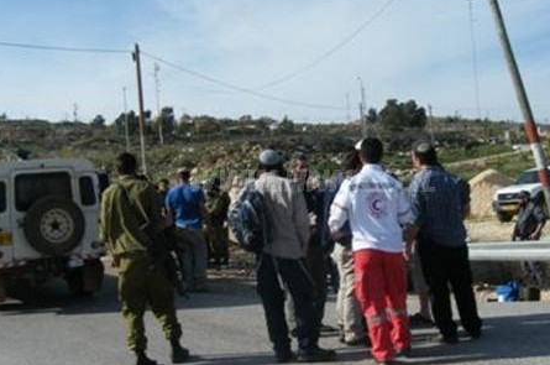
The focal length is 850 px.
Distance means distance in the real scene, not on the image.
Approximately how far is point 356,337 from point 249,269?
921 centimetres

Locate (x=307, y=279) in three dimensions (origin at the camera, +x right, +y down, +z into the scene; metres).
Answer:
(0.28, 0.83, 7.28)

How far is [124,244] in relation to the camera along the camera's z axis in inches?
300

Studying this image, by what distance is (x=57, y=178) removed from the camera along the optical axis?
1273cm

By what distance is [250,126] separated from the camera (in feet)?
248

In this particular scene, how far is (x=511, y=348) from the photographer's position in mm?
7325

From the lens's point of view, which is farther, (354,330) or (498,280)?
(498,280)

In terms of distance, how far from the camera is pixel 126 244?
24.9ft

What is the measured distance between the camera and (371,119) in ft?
251

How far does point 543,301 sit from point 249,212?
18.1 ft

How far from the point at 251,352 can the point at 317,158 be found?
34.9m

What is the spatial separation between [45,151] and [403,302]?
2242 inches

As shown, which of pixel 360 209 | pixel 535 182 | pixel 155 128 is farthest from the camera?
pixel 155 128

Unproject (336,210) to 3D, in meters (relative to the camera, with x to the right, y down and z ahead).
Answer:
(0.52, 0.24, 7.15)

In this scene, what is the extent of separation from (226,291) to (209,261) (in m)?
4.20

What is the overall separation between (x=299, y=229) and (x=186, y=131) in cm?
6556

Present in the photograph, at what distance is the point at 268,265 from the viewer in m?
7.34

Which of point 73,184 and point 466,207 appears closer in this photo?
point 466,207

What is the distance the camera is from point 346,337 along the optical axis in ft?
26.4

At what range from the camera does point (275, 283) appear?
7.35 meters

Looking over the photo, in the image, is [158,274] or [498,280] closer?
[158,274]

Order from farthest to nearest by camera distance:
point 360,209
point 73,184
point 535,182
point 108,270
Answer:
point 535,182 → point 108,270 → point 73,184 → point 360,209

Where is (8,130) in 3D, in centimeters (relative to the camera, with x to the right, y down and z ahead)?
(-2438, -475, 7884)
